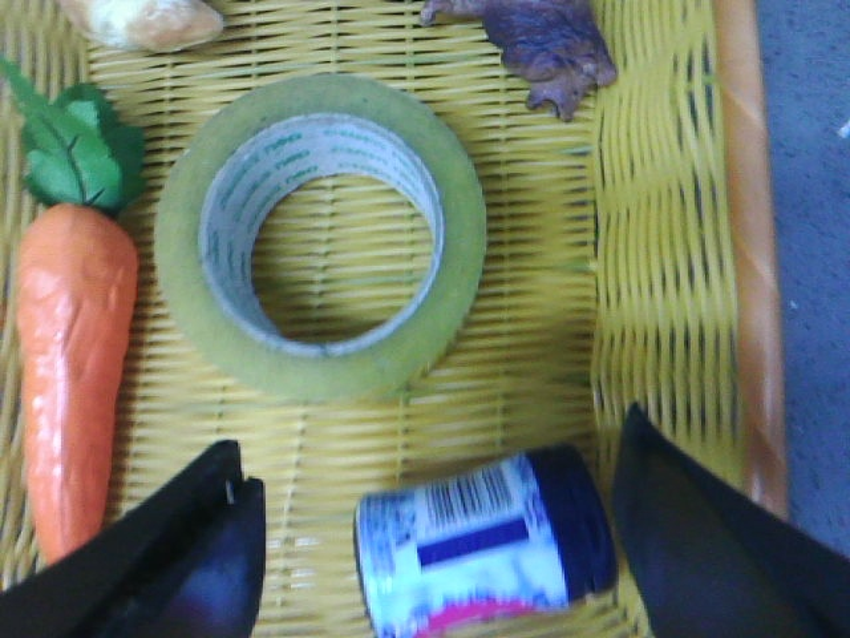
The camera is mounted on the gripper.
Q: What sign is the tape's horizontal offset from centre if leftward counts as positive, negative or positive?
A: positive
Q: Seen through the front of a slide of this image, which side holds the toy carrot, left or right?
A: left
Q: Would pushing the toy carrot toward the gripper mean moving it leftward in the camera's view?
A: no
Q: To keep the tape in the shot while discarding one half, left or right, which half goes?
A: right
